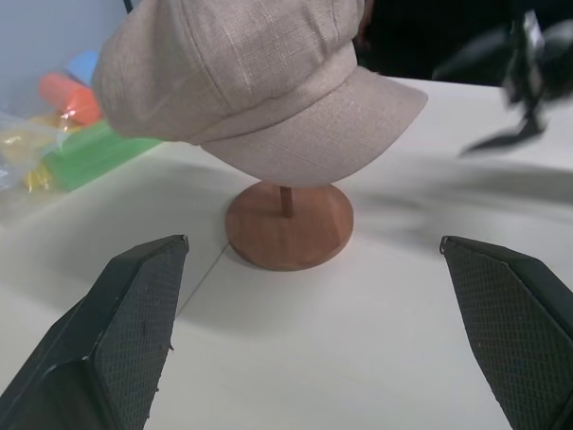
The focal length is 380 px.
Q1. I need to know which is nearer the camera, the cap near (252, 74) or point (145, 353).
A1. Point (145, 353)

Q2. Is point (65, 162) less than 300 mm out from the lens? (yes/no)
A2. No

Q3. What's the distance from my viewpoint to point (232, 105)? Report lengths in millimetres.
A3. Approx. 210 mm

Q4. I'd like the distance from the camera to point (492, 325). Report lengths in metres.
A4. Approx. 0.080 m

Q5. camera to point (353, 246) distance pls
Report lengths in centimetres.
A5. Approx. 35.6 cm

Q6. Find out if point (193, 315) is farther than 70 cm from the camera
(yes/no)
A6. No

